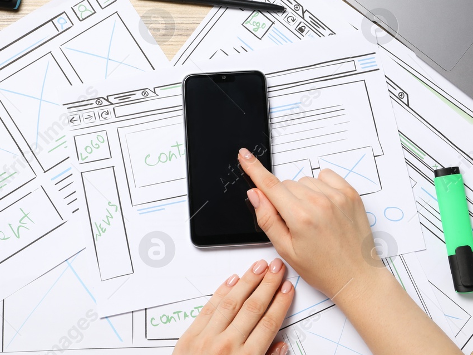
What depth would a depth sensor at the camera report for the point at [237, 97]? (in inches) No need to be exact.
Answer: 23
Report the depth value at the point at [328, 30]. (in inches) No need to be exact.
Answer: 24
So how far away from us is the smartphone in this picture? (in inches) No need to be exact.
Answer: 23
